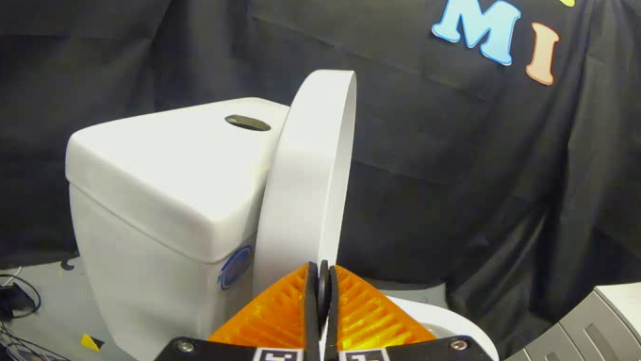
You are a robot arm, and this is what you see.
For point (472, 176) and point (346, 48), whose distance to the camera is larger?
Answer:
point (472, 176)
what is distance between point (566, 244) and point (384, 3)
Answer in centimetres.
Answer:
124.6
Depth estimate for point (547, 108), please. Answer in centimetres.
Answer:
103.1
I'd like the distance from the camera to point (566, 244). Answer in centimetres.
Answer:
88.2
the depth at point (359, 228), in centimetres?
Answer:
107.6
Judge whether point (555, 77) lies more than 43 cm away from the camera. Yes or no?
Answer:
yes
Point (384, 3) — depth, in centimetres?
Answer:
90.0
